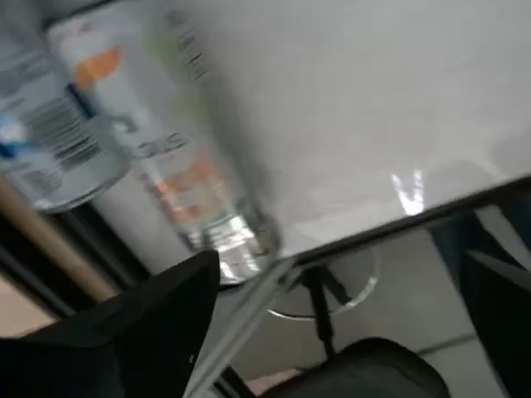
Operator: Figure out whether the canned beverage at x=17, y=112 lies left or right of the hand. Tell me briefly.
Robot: Relative to the gripper, the canned beverage at x=17, y=112 is on the left.
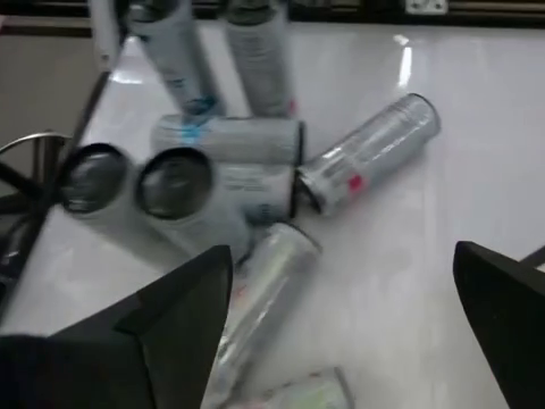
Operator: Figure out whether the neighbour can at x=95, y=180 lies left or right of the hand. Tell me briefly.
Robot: Relative to the gripper, the neighbour can at x=95, y=180 is on the left.
